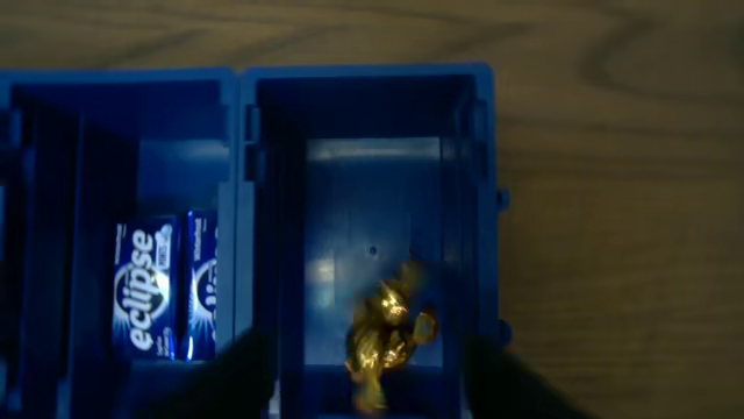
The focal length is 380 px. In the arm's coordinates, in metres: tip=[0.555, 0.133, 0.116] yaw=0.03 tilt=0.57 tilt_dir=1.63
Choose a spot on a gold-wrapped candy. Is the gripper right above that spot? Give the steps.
Gold-wrapped candy: pixel (386, 336)
Spot straight below the gripper: (376, 283)
Gap right in the image: about 0.005 m
Gap up in the image: about -0.024 m
Image right, in the arm's axes = (cos(yaw), sin(yaw)) = (cos(0.03), sin(0.03)) = (1.000, 0.030)
Image up, in the arm's axes = (-sin(yaw), cos(yaw)) = (-0.030, 1.000)
Move = gap right * image right + gap up * image up = 0.005 * (1.000, 0.030) + (-0.024) * (-0.030, 1.000) = (0.006, -0.024) m
New position = tip + move = (0.555, 0.133) + (0.006, -0.024) = (0.561, 0.109) m
Distance to move = sqrt(0.006^2 + (-0.024)^2) = 0.025 m
Lined up (within 0.02 m)? 0.025 >= 0.02, so no
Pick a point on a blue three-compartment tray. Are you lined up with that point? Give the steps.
Blue three-compartment tray: pixel (337, 155)
Spot straight below the gripper: (376, 283)
Gap right in the image: about -0.025 m
Gap up in the image: about 0.074 m
Image right, in the arm's axes = (cos(yaw), sin(yaw)) = (cos(0.03), sin(0.03)) = (1.000, 0.030)
Image up, in the arm's axes = (-sin(yaw), cos(yaw)) = (-0.030, 1.000)
Move = gap right * image right + gap up * image up = -0.025 * (1.000, 0.030) + 0.074 * (-0.030, 1.000) = (-0.027, 0.073) m
New position = tip + move = (0.555, 0.133) + (-0.027, 0.073) = (0.528, 0.206) m
Distance to move = sqrt((-0.027)^2 + 0.073^2) = 0.078 m
Lined up (within 0.02 m)? 0.078 >= 0.02, so no
